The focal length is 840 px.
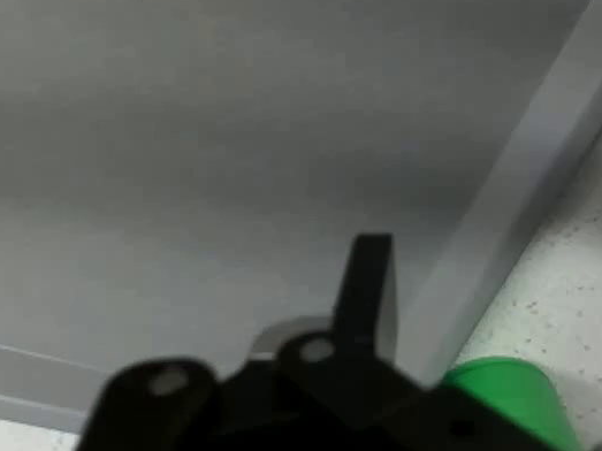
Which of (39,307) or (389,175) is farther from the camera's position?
(39,307)

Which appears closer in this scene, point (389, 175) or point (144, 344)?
point (389, 175)

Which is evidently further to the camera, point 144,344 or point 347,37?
point 144,344

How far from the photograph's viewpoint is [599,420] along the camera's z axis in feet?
1.21

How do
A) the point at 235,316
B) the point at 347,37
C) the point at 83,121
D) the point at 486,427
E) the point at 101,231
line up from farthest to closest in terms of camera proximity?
the point at 235,316 → the point at 101,231 → the point at 83,121 → the point at 347,37 → the point at 486,427

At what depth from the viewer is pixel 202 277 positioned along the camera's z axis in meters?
0.32

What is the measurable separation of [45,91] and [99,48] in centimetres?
2.3

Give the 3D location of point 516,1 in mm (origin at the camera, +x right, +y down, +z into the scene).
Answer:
(67, -70, 252)

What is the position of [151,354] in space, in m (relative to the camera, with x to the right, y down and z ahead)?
(-0.055, 0.049, 0.342)

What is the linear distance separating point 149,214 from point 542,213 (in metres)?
0.14

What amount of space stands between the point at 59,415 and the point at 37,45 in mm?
144

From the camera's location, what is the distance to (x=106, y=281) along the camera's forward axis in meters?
0.32

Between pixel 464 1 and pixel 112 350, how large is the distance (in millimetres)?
187

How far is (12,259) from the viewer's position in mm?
316

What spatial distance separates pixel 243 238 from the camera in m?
0.31

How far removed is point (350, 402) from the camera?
0.10m

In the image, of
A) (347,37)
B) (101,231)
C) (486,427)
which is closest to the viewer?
(486,427)

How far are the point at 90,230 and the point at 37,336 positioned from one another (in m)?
0.05

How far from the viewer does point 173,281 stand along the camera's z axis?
0.32 m

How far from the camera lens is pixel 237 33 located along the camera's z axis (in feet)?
0.86

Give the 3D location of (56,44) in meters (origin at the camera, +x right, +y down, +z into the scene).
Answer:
(-0.072, -0.055, 0.268)

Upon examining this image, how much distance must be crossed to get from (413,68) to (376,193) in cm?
5.0

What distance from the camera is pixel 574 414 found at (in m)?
0.36
